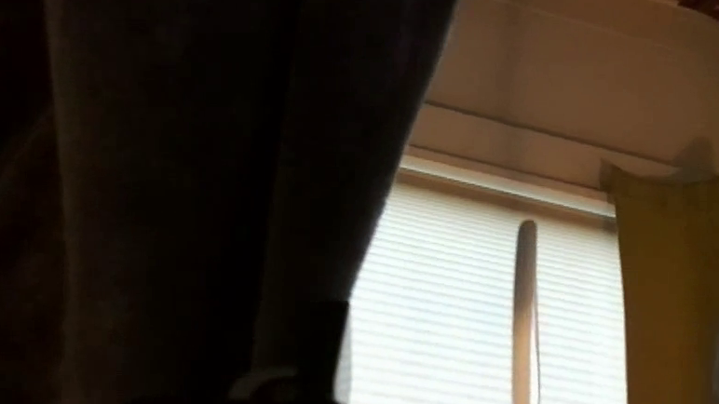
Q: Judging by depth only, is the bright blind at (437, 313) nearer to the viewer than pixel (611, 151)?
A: yes
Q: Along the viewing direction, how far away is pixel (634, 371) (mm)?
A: Somewhere near 1209 mm.
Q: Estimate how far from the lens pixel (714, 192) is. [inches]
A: It's roughly 52.8 in from the lens.
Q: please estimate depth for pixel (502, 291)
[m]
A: The camera is 1.263 m from pixel (502, 291).
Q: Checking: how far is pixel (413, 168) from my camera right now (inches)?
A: The depth is 52.9 in.
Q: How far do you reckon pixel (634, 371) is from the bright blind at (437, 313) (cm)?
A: 38.2 cm or so.
